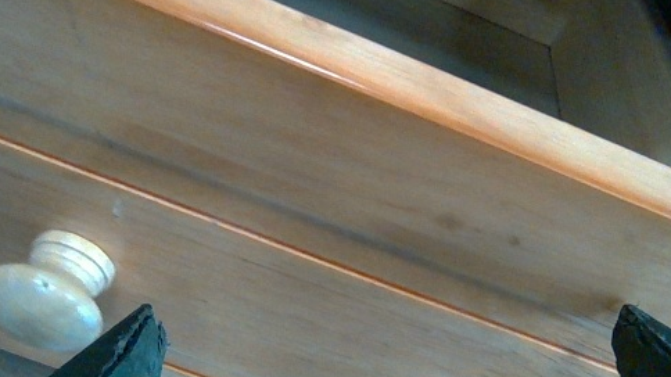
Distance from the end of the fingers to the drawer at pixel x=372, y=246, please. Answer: 14 mm
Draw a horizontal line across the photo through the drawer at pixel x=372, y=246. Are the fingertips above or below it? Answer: Below
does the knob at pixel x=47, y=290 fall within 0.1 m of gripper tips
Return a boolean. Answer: True
